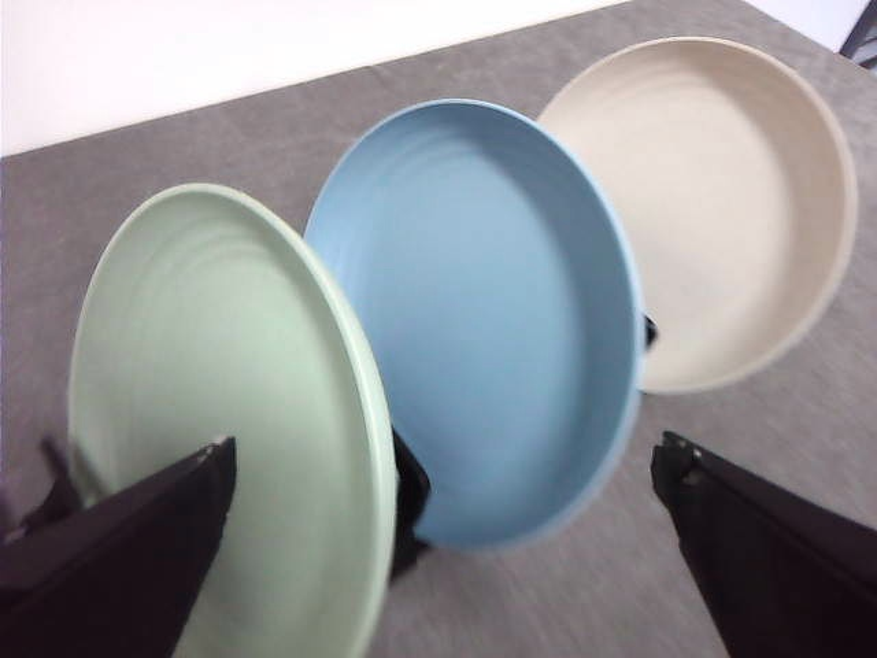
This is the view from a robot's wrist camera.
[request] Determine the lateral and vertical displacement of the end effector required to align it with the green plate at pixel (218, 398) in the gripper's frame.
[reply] Left 9.4cm, then down 4.3cm.
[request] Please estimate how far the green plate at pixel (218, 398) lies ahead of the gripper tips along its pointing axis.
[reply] About 11.4cm.
